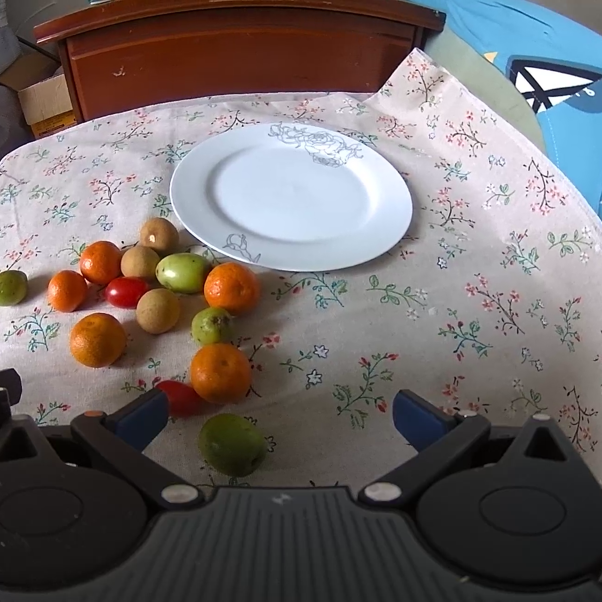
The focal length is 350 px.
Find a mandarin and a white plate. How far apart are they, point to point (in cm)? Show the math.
Mandarin: at (219, 368), depth ≈ 16.7 cm
White plate: at (291, 197), depth ≈ 27.4 cm
Gap in the image plane ≈ 12.8 cm
Depth gap = 27.4 - 16.7 = 10.7 cm
Total distance = √(gap in the image plane² + depth gap²) = √(12.8² + 10.7²) = 16.7 cm
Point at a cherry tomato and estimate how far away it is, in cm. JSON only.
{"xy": [124, 291], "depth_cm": 20.2}
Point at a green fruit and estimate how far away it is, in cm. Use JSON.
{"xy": [229, 442], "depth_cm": 14.8}
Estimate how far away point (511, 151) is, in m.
0.249
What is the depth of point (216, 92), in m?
0.360
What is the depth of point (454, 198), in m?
0.299
